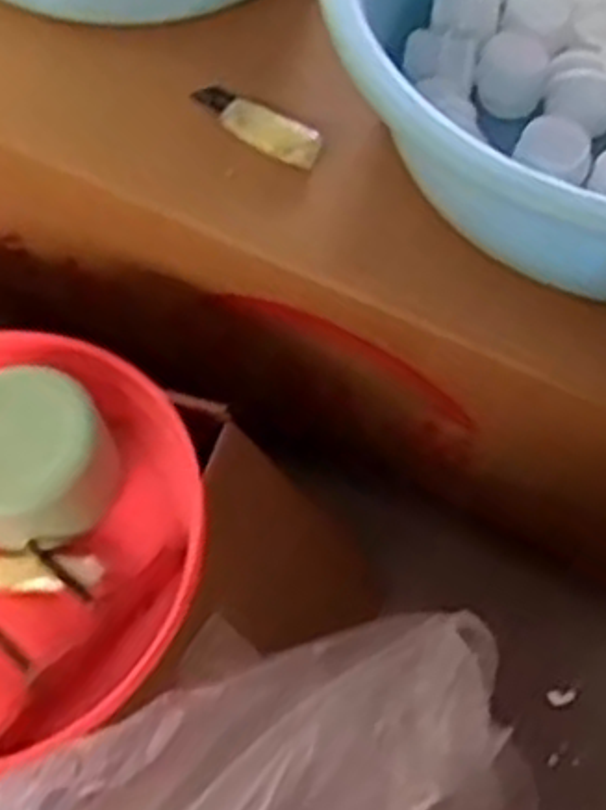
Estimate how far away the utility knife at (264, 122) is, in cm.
70.9
